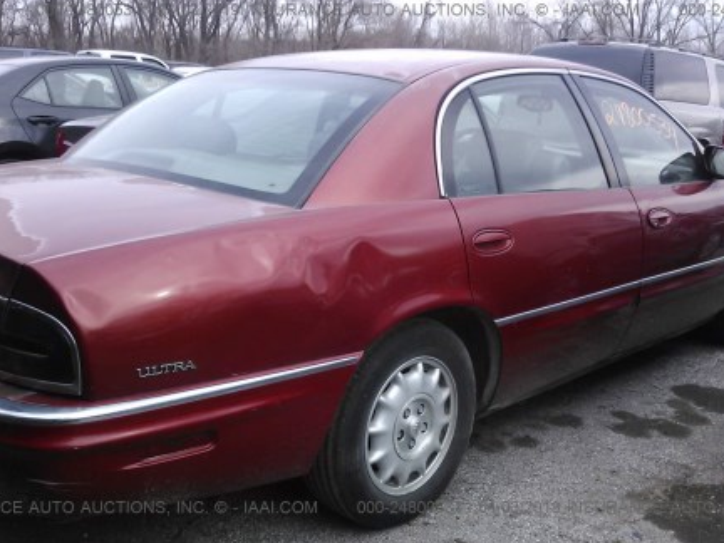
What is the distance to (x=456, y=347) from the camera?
2.97 m

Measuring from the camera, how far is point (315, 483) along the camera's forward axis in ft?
8.95

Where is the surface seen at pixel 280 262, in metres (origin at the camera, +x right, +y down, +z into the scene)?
(-0.22, -0.02, 2.38)

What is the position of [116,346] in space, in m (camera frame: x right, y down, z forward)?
(-0.59, 0.18, 2.09)

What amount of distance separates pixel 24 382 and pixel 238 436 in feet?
1.87

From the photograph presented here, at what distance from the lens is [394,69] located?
10.5 ft

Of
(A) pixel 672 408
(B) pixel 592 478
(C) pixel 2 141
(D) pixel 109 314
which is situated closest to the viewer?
(D) pixel 109 314

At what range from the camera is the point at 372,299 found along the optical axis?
2597 mm

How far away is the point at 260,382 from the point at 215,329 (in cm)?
21

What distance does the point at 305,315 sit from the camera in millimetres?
2416

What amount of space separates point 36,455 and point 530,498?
5.92ft

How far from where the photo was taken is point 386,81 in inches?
122

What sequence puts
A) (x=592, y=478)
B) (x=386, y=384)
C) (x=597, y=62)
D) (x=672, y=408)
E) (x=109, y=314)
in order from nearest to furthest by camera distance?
1. (x=109, y=314)
2. (x=386, y=384)
3. (x=592, y=478)
4. (x=672, y=408)
5. (x=597, y=62)

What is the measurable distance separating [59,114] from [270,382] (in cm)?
577

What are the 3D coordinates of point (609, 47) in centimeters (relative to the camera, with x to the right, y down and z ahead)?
(261, -236, 936)

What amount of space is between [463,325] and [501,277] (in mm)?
217

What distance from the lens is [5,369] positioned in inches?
86.0

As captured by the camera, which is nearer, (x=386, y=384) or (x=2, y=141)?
(x=386, y=384)

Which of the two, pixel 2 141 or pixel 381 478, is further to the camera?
pixel 2 141

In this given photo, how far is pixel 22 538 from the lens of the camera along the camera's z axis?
2714 mm

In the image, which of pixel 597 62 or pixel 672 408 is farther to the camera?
pixel 597 62

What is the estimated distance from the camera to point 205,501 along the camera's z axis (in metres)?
3.01

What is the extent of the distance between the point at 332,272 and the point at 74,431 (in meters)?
0.83
